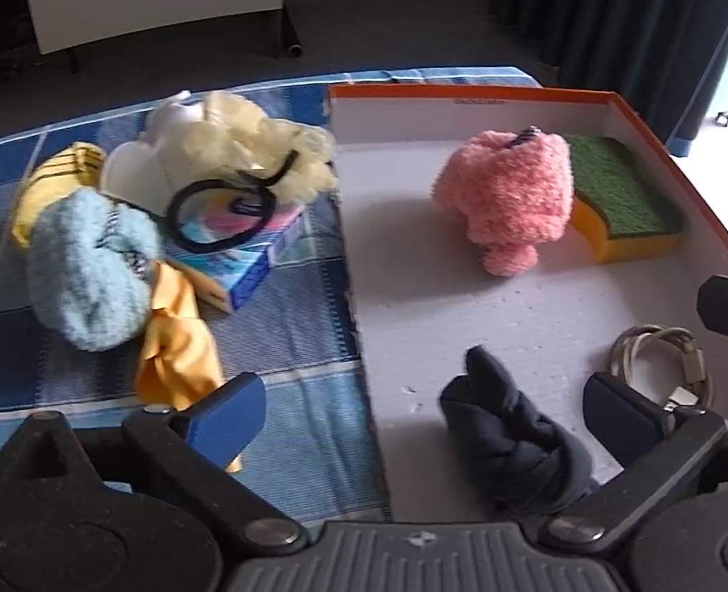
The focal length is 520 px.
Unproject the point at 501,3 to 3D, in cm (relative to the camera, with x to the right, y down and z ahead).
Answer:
(41.6, -92.1, 139.4)

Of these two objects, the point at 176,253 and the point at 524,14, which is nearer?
the point at 176,253

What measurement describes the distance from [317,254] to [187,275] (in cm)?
7.9

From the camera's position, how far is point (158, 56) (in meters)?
1.260

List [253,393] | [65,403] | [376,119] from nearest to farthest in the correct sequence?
[253,393], [65,403], [376,119]

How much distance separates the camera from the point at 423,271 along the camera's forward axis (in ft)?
0.955

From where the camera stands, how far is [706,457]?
7.2cm

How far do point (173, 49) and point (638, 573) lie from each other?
5.085 ft

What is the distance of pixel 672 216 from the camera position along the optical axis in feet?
0.946

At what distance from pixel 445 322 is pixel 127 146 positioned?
0.224 m

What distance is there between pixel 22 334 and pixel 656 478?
1.029 feet

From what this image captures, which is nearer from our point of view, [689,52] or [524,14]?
[689,52]

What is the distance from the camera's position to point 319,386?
24.8 cm

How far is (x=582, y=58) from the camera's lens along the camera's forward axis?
3.619 ft

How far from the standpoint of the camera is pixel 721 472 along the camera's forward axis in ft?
0.244

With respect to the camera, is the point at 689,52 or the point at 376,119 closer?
the point at 376,119

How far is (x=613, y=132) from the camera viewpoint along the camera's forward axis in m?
0.352

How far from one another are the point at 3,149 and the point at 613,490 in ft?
1.667

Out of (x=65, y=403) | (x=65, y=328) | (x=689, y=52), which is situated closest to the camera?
(x=65, y=328)

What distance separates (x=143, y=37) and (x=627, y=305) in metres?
1.561

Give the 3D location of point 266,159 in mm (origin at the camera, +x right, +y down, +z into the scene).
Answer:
(-56, -76, 280)

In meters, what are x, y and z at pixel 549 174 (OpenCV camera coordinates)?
(0.099, -0.065, 0.258)

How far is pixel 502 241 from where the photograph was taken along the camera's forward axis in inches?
10.34
